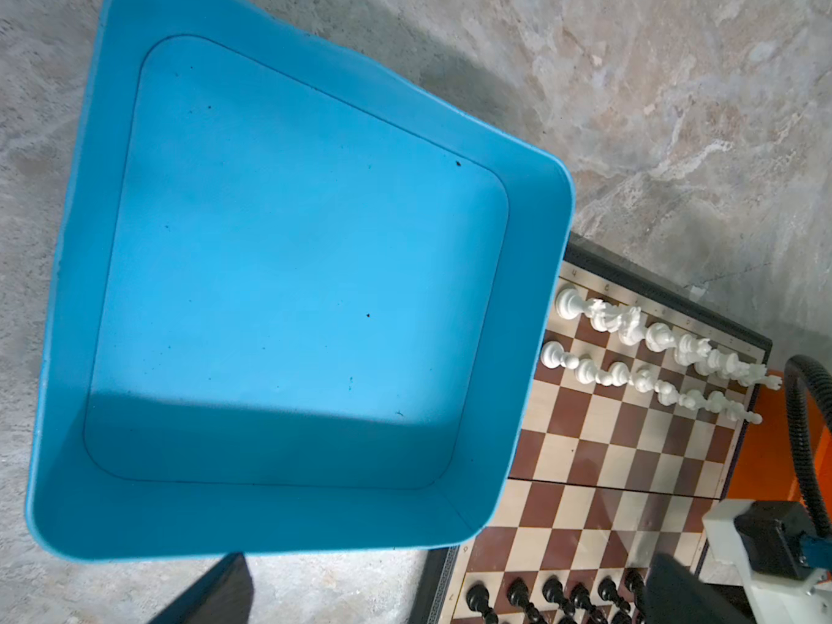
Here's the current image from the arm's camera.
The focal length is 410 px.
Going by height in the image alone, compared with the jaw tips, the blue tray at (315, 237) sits higher.
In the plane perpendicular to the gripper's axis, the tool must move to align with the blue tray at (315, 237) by 6.3 centimeters left and 3.7 centimeters up.
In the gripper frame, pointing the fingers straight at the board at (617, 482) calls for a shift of 13.2 centimeters right and 14.7 centimeters down.
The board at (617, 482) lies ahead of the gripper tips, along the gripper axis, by 17.2 centimeters.
